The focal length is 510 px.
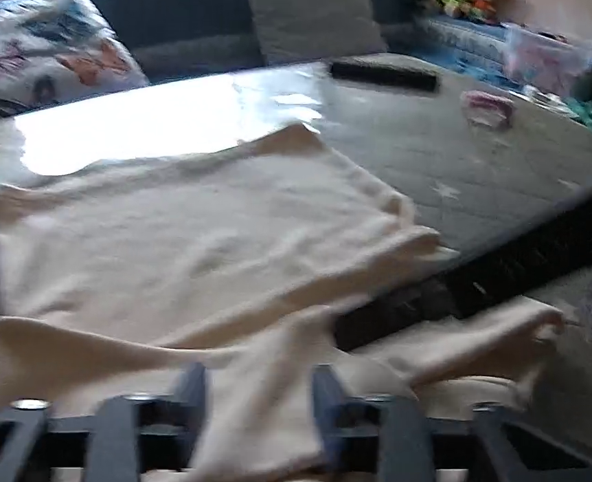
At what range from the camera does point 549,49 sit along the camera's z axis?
67.63 inches

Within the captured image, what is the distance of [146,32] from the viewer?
1.76 m

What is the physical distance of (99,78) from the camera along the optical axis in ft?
4.70

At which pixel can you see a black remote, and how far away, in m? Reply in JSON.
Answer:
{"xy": [383, 73], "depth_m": 0.682}

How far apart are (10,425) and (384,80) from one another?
675mm

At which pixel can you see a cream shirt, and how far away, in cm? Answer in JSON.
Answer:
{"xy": [201, 229], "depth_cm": 33.9}

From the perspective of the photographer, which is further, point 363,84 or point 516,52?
point 516,52

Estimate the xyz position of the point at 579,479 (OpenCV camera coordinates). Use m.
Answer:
(0.044, 0.036, 0.063)

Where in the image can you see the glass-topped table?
(462, 153)

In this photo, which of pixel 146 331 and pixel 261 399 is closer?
pixel 261 399

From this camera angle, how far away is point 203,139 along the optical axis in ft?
1.55

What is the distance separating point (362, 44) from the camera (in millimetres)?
2086

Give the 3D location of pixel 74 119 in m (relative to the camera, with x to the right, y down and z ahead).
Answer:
(-0.243, -0.136, 0.516)

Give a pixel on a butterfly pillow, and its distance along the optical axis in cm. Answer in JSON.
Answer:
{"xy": [29, 64], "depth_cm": 131.1}

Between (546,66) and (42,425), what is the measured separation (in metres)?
2.09

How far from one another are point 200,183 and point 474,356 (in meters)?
0.25

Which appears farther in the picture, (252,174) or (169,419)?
(252,174)

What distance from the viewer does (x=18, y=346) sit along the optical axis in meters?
0.19

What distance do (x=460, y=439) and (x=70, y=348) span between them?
17.1cm

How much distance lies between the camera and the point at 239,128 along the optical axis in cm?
50.2

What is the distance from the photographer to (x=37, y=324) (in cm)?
19.6
